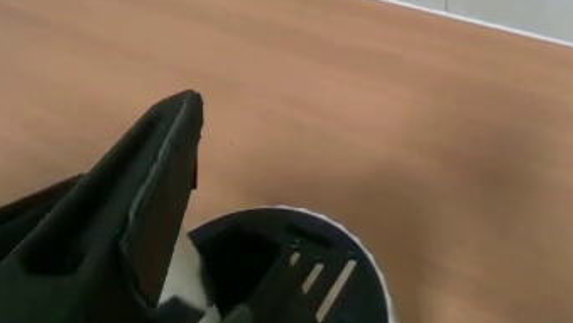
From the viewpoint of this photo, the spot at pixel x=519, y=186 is 52 centimeters away.
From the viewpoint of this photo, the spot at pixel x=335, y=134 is 62 centimeters away.
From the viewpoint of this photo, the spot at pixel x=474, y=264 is 48 centimeters away.
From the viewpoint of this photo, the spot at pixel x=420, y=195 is 54 centimeters away.
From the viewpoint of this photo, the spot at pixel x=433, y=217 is 53 centimeters away.
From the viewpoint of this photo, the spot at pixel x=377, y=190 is 56 centimeters away.
